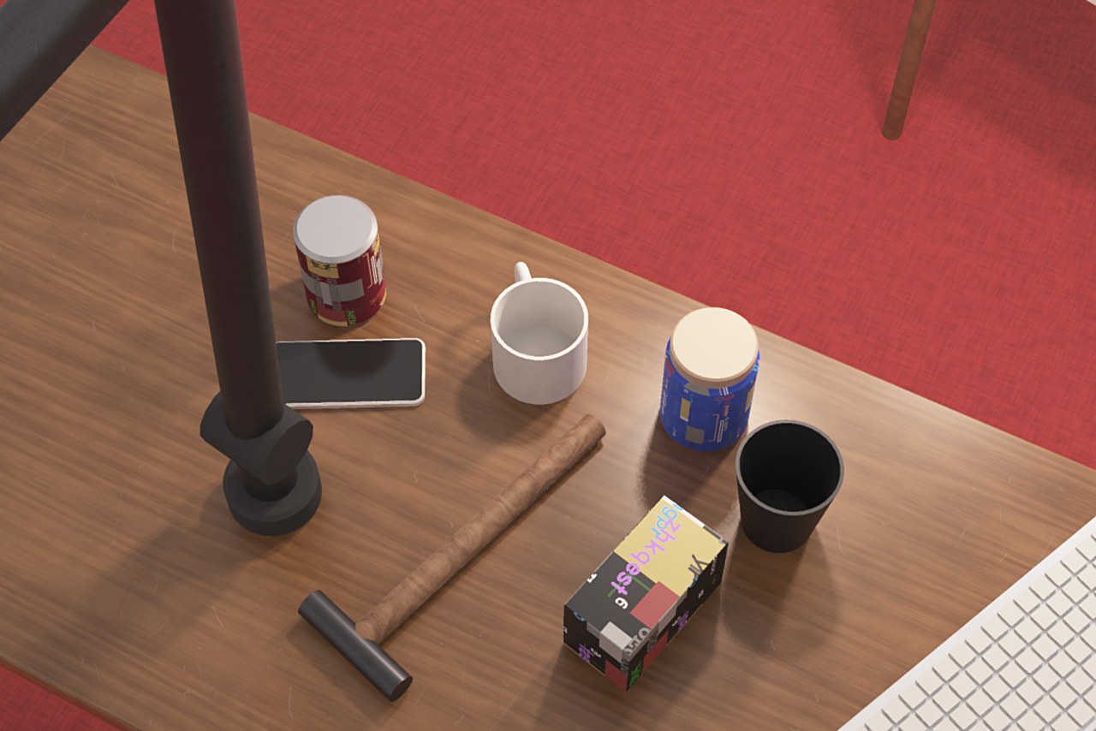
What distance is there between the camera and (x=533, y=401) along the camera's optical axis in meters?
1.601

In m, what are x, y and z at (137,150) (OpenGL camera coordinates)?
(-0.403, 0.211, -1.756)

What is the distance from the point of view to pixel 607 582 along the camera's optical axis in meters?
1.428

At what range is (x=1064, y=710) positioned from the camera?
4.722 ft

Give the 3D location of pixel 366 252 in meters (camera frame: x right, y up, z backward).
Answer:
(-0.158, 0.099, -1.567)

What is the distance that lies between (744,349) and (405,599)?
34.9cm

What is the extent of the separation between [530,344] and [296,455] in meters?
0.269

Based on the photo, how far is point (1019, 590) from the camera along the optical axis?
1494 millimetres

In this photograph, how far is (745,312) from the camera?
2.400 metres

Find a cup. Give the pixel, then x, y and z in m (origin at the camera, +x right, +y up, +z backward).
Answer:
[786,483], at (0.206, -0.102, -1.546)

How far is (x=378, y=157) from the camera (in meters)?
2.538

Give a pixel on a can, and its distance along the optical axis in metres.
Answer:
(340, 259), 1.557 metres

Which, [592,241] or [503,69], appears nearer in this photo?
[592,241]

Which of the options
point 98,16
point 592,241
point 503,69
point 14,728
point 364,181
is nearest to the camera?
point 98,16

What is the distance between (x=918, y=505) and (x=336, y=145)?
125.5cm

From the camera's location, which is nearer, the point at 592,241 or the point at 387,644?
the point at 387,644

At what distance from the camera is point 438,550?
1.505m

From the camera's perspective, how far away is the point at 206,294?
1288 millimetres

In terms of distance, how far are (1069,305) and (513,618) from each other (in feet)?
3.942
